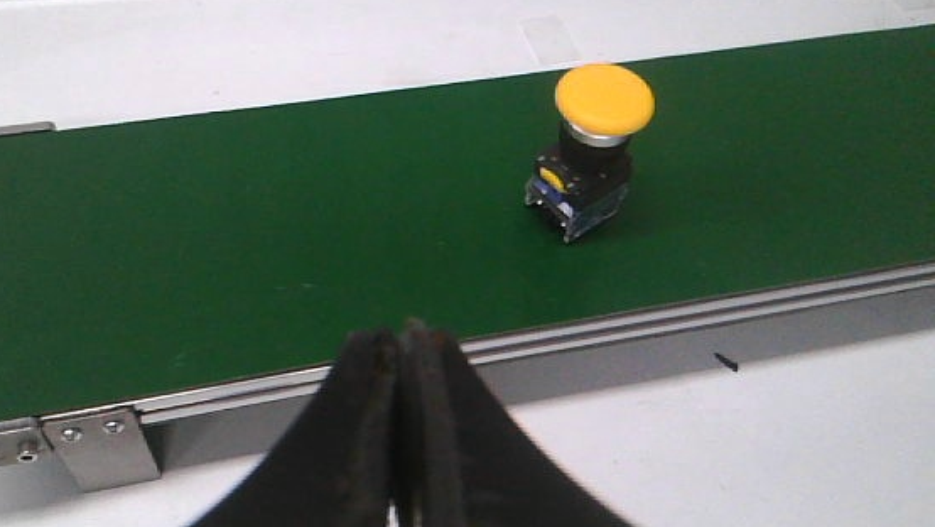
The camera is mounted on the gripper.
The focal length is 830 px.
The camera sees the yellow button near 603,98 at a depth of 13 inches.
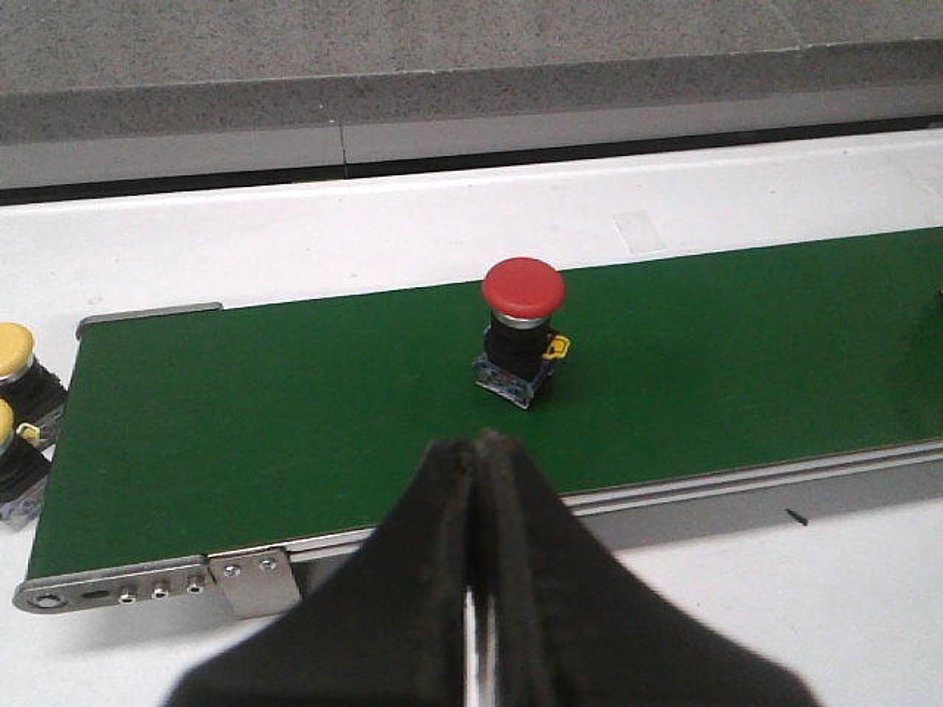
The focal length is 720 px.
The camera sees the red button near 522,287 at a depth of 13 inches.
